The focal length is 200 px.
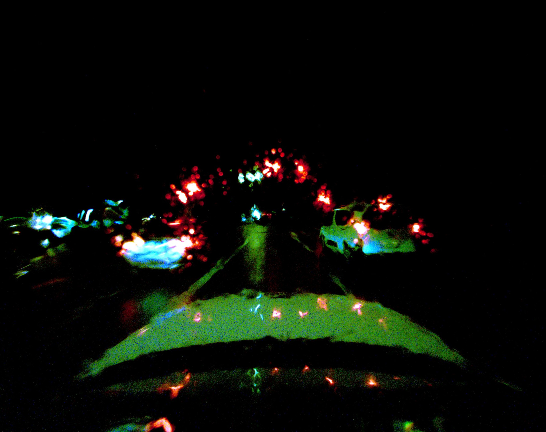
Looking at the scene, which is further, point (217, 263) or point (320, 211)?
point (320, 211)

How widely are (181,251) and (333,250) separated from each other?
15.7 ft

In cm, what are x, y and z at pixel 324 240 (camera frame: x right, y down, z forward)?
(202, 109, 872)

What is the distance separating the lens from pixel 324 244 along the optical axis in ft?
28.0

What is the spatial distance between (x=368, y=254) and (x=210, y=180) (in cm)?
1040

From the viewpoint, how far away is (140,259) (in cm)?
503

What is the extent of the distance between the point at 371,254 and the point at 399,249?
0.72 m

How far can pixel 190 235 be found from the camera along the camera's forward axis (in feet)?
17.6

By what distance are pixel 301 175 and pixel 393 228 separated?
56.7ft

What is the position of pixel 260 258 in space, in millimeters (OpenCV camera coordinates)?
(-571, 1513, 7217)

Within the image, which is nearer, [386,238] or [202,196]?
[386,238]

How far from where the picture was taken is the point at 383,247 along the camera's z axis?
16.9ft

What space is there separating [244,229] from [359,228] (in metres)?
29.0

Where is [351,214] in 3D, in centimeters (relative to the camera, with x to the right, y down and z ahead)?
(198, -1, 544)

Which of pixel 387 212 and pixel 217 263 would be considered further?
pixel 217 263

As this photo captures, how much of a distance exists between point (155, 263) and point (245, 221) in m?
28.4

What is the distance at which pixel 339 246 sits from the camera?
660cm

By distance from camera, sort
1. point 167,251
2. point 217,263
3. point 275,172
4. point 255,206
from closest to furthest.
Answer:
point 167,251 < point 217,263 < point 275,172 < point 255,206

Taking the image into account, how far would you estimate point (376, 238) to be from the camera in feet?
17.0

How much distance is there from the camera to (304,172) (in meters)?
21.7

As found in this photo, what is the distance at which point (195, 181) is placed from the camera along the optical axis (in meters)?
12.4

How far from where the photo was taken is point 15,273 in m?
1.77

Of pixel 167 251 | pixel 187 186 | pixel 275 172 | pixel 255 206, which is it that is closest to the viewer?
pixel 167 251
